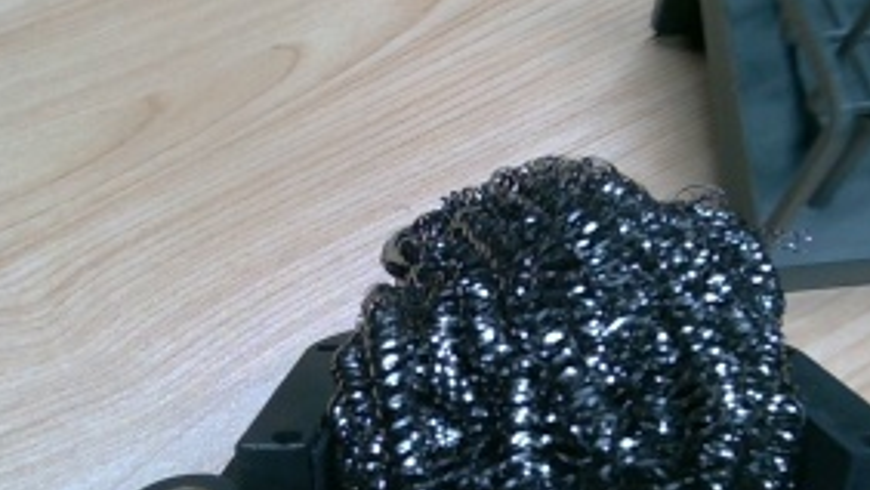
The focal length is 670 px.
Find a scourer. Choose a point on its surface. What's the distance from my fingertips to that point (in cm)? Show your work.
Where the fingertips would meet: pixel (538, 387), depth ≈ 11.4 cm
Scourer: pixel (569, 414), depth ≈ 6.6 cm
Forward = object depth - fingertip depth = 6.6 - 11.4 = -4.8 cm
Right of the fingertips ≈ -0.1 cm
Down from the fingertips ≈ 0.0 cm
Distance = √(forward² + right² + down²) = √((-4.8)² + (-0.1)² + 0.0²) = 4.8 cm
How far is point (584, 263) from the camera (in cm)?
7.3
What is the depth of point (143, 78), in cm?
19.2
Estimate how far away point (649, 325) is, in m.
0.071
